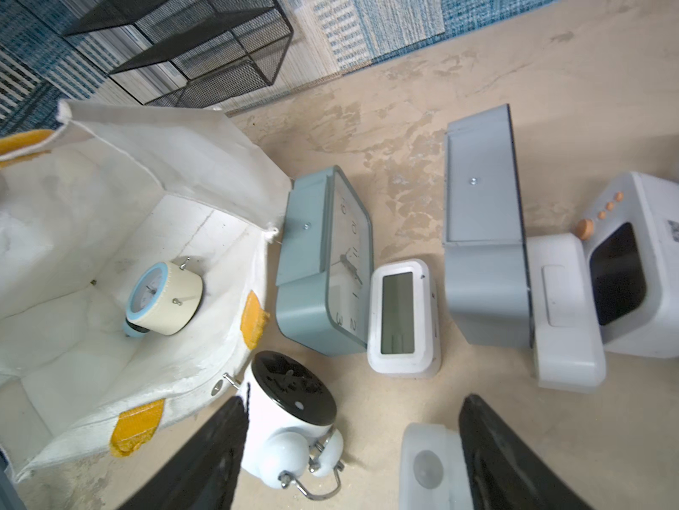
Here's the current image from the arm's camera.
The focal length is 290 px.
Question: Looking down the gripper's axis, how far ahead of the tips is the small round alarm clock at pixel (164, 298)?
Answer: ~23.1 centimetres

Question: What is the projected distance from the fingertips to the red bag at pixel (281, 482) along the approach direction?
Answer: Red bag not visible

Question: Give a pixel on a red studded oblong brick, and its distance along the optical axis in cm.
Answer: No red studded oblong brick visible

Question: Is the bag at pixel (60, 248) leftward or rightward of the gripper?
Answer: Left

